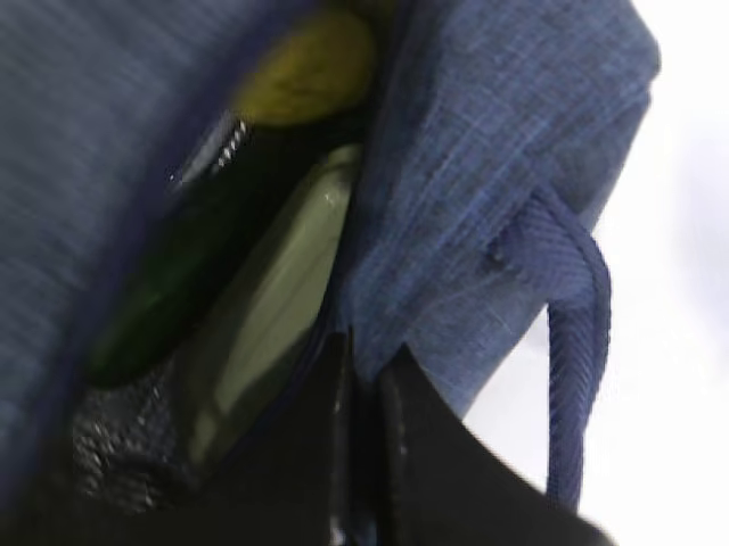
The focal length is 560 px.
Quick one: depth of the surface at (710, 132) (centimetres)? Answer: 30.9 cm from the camera.
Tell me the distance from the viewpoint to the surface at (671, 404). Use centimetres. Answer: 27.8 cm, roughly.
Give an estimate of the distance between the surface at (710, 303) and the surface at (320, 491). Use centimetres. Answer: roughly 28.4 cm
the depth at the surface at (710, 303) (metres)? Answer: Looks like 0.286 m.
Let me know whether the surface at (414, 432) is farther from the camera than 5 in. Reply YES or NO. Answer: NO
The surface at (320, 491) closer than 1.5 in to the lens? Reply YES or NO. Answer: NO
